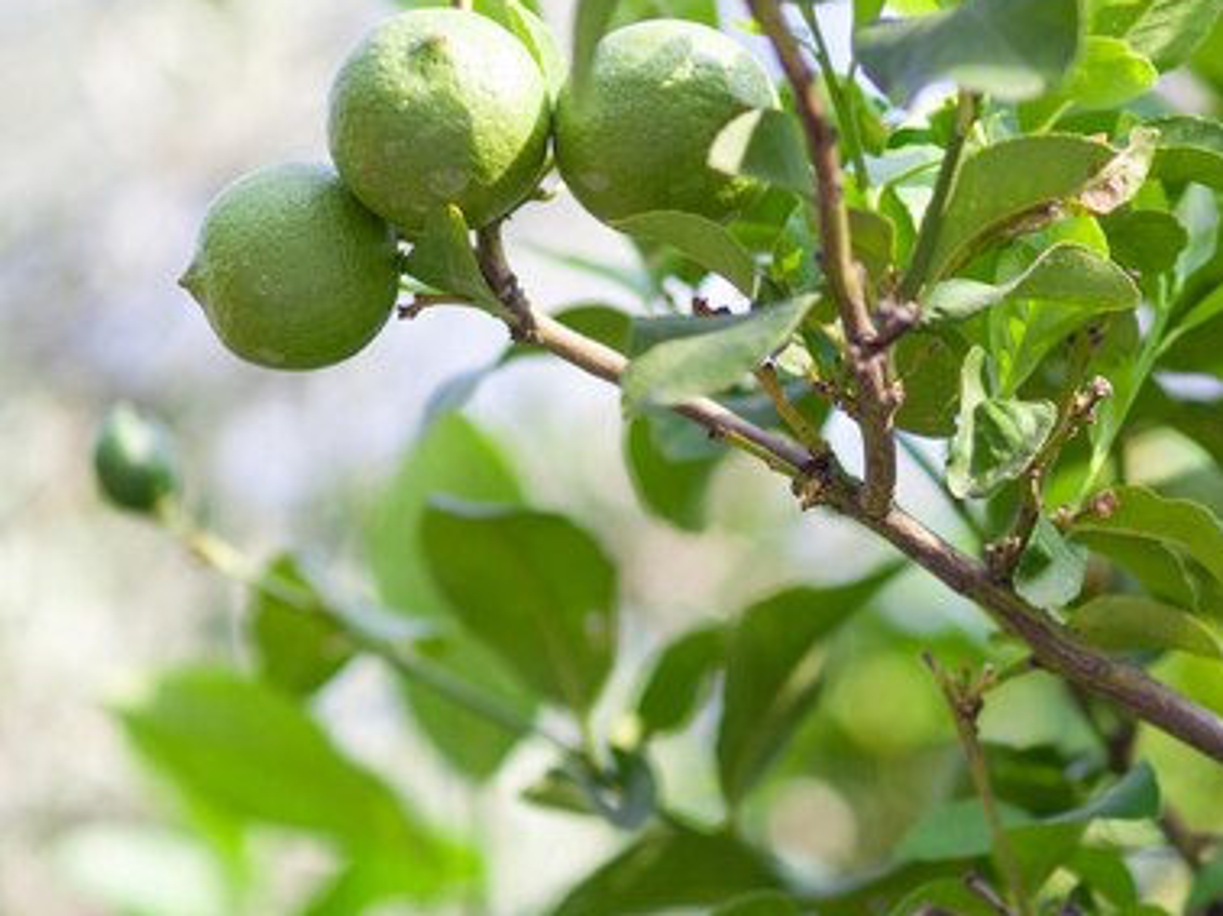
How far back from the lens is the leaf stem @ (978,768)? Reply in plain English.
Somewhere near 964 mm.
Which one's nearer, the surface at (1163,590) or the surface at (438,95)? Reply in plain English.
Going with the surface at (438,95).
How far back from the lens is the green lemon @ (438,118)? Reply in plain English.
832 mm.
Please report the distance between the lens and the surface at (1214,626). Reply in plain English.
The surface at (1214,626) sits about 957 mm away.
